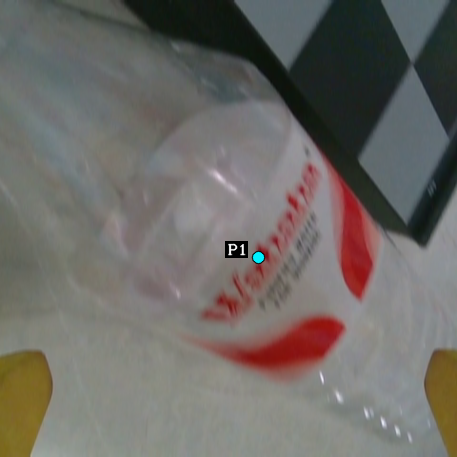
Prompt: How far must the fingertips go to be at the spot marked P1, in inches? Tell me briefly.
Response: approx 1.4 inches

